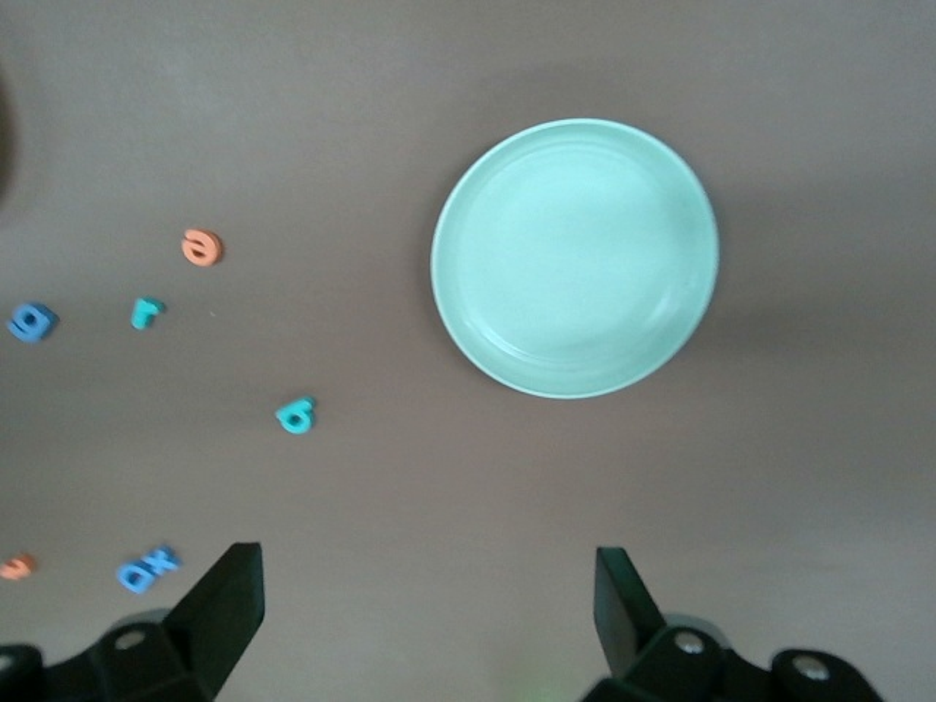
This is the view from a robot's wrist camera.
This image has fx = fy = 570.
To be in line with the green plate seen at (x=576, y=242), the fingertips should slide 8.9cm to the right.
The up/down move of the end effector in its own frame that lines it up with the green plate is 11.1cm up.
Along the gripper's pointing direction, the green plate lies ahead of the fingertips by 25.9cm.
